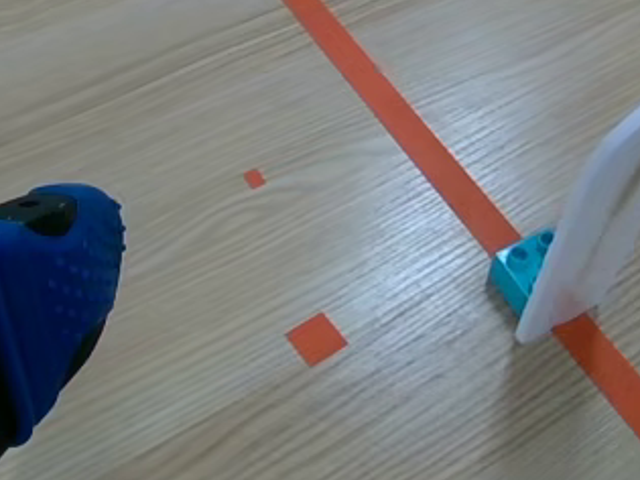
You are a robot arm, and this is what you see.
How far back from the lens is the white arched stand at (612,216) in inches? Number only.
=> 11.7
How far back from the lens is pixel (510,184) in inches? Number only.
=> 15.5
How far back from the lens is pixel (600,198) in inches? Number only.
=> 11.1
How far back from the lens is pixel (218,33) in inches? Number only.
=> 17.5
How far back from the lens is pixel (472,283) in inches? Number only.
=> 14.4
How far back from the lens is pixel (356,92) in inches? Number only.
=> 16.7
